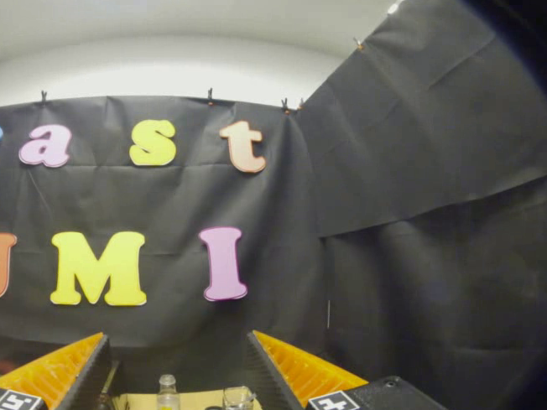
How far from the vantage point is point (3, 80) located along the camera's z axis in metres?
0.91

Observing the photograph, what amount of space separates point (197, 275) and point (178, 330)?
0.782ft

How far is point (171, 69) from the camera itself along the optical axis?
1410 mm

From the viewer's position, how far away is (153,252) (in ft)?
2.84

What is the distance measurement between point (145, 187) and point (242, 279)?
0.54 metres

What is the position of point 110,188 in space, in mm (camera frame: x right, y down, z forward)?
(-607, -85, 881)

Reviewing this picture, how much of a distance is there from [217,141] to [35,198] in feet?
2.66

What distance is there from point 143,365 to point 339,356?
72.3 centimetres

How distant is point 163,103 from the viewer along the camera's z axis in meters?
1.12

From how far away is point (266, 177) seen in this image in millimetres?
1130

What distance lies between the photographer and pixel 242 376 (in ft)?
2.70

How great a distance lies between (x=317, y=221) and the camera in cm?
110.9

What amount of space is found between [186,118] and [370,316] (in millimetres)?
1162

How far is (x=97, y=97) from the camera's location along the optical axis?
98.2cm

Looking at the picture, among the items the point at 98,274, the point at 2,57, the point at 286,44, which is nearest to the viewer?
the point at 98,274

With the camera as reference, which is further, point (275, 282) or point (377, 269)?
point (275, 282)

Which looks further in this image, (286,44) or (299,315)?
(286,44)

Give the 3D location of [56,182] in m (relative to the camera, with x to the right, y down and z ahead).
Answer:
(-0.811, -0.126, 0.783)

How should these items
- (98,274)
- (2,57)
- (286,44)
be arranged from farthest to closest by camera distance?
1. (286,44)
2. (2,57)
3. (98,274)

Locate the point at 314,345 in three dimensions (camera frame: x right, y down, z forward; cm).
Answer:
(20.9, 60.5, 94.0)

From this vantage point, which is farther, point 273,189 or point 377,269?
point 273,189

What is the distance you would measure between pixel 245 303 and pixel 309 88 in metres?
1.63

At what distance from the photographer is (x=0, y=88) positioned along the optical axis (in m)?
0.89
